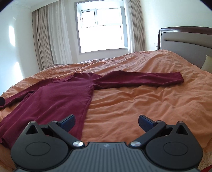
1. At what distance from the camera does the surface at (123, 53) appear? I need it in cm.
286.2 centimeters.
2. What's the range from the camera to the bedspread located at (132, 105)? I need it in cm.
28.0 centimeters.
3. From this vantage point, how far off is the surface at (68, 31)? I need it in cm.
233.8 centimeters.
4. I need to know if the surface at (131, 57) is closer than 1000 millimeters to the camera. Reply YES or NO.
YES.
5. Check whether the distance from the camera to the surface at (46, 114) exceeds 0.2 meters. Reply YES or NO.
YES.
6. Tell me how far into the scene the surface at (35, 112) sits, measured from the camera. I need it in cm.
27.8 centimeters.
